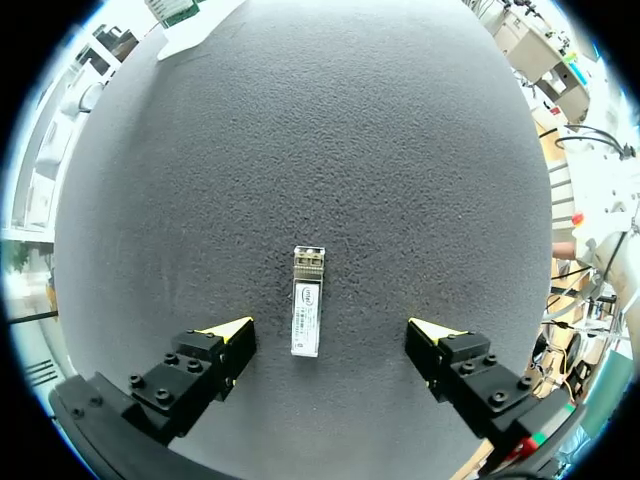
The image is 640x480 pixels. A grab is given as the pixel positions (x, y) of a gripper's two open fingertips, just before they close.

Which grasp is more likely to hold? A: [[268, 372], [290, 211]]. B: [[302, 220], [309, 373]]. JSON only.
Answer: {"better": "B", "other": "slips"}

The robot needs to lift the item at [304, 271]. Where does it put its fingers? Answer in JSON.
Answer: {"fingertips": [[272, 299], [343, 305]]}

